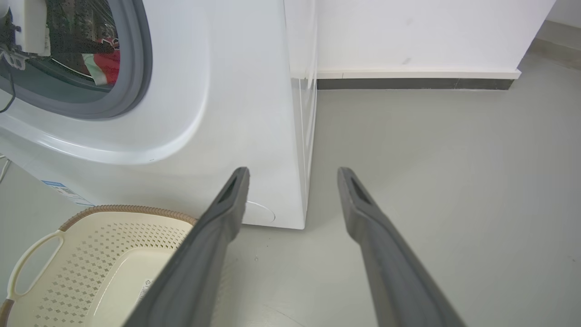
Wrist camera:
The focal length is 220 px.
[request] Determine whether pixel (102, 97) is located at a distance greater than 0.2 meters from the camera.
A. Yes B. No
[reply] A. Yes
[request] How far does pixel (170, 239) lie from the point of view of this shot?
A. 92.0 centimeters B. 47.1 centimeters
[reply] B. 47.1 centimeters
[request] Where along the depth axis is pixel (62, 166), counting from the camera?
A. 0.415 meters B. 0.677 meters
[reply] A. 0.415 meters
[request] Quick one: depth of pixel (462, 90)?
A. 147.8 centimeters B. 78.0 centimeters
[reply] B. 78.0 centimeters
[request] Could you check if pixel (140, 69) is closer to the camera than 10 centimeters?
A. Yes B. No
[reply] B. No
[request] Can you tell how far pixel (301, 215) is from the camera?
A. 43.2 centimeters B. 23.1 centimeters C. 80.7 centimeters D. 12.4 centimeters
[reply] A. 43.2 centimeters
